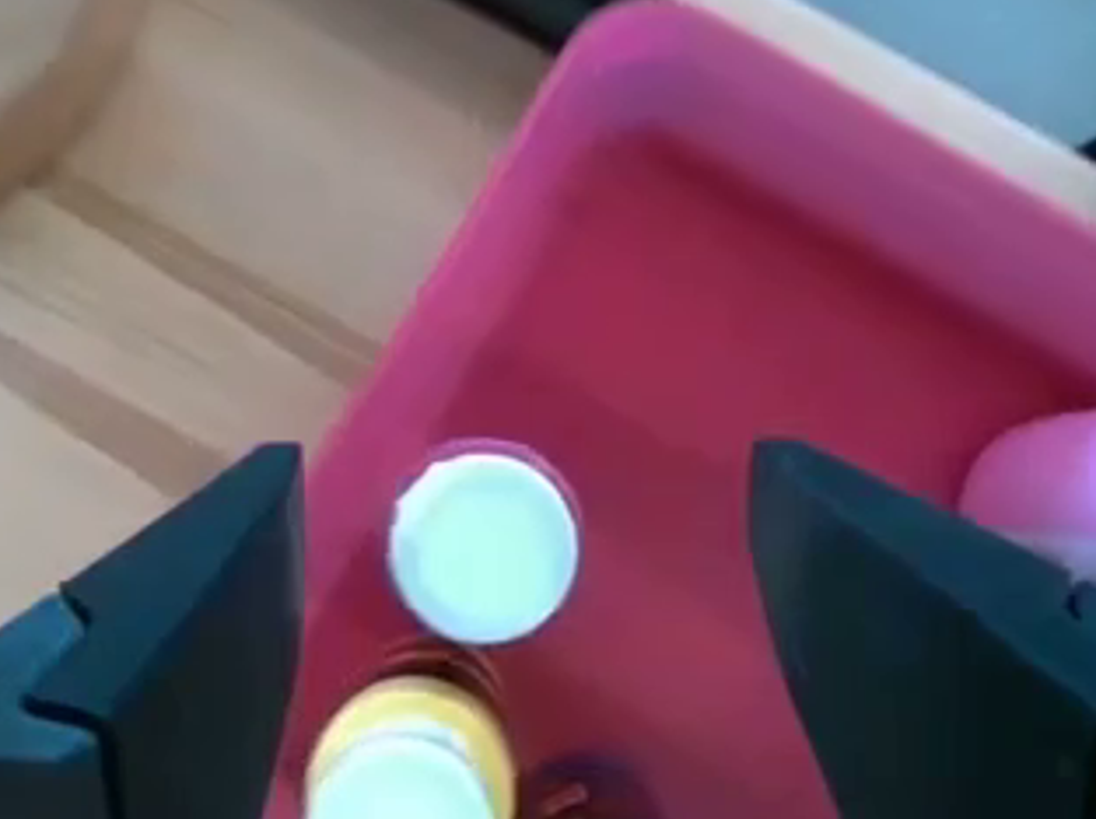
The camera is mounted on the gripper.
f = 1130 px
Do you know how wide the white-capped bottle is in metres? Return JSON. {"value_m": 0.027}
how far away is the white-capped bottle from the camera in this shot
Answer in metres. Return JSON. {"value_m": 0.163}
